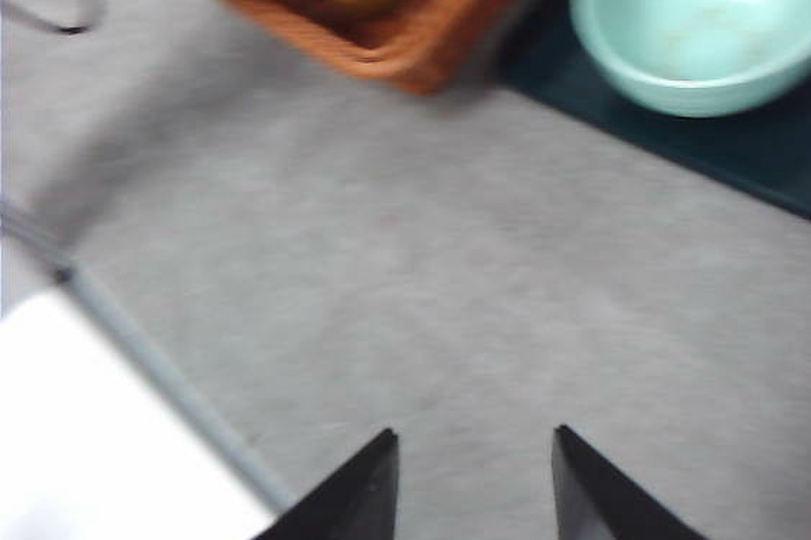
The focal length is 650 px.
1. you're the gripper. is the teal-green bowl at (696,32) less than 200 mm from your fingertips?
nope
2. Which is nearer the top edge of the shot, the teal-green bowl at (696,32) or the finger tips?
the teal-green bowl at (696,32)
